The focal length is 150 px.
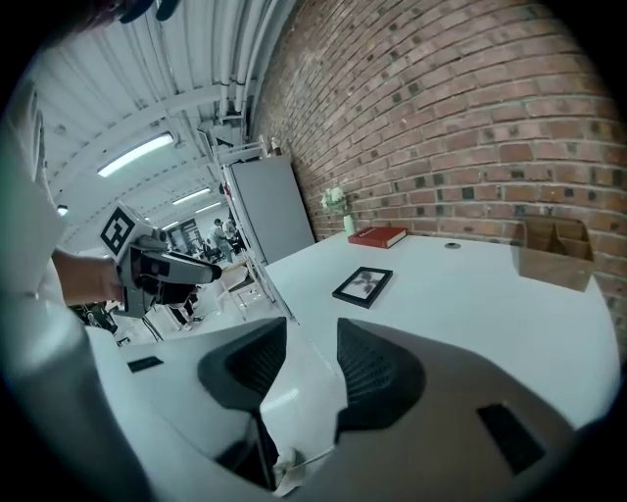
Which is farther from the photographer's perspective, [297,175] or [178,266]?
[297,175]

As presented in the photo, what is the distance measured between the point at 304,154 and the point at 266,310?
1685 mm

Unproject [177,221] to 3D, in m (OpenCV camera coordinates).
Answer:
(-3.757, -0.738, 3.194)

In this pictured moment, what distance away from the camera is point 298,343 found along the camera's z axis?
42.51 inches

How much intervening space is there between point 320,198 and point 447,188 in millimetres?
867

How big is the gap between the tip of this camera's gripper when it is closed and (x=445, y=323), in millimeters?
279

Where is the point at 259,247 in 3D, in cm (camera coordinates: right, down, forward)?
(-45.3, -0.4, 116.4)

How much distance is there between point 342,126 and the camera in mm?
668

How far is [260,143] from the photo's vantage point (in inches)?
59.39

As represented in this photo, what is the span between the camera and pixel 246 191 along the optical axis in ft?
3.47

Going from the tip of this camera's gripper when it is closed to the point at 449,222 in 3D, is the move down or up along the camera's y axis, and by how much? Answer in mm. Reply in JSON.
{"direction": "up", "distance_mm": 151}

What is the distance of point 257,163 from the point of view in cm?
106.3

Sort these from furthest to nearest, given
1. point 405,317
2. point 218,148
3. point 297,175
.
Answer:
point 218,148 → point 297,175 → point 405,317

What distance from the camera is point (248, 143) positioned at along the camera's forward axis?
2195 mm

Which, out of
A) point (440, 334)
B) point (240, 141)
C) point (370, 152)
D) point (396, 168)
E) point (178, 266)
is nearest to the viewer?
point (178, 266)

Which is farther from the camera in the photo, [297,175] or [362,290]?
[297,175]

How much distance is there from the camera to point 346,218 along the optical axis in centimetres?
86.0

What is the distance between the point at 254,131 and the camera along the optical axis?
6.067ft

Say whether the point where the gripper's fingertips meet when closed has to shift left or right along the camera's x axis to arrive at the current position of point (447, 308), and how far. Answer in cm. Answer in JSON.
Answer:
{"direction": "right", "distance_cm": 27.3}

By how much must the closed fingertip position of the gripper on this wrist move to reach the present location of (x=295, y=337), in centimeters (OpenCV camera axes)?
(-16.0, 71.0, 104.4)

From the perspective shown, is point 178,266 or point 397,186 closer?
point 178,266

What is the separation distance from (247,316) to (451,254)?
6.486ft

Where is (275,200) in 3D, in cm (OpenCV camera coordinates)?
(-32.4, -39.2, 117.7)

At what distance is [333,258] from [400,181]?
44.7 cm

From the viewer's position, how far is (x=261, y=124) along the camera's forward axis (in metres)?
1.52

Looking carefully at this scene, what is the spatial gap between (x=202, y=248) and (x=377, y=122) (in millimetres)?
4720

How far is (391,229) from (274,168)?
3.368ft
